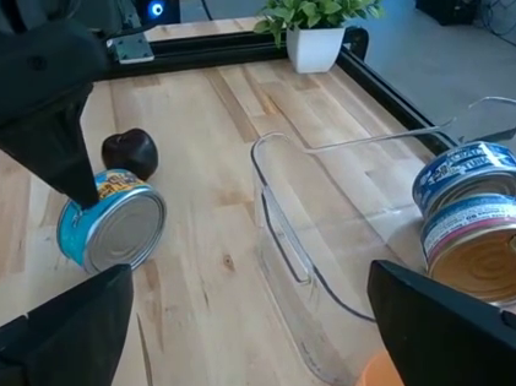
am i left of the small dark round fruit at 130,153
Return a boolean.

False

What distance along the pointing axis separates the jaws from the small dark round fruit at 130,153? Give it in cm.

28.6 cm forward.

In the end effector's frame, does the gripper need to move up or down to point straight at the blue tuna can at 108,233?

Down.

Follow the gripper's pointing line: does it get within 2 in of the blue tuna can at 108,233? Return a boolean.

False

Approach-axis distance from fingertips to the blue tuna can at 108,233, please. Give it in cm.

Roughly 17.1 cm.

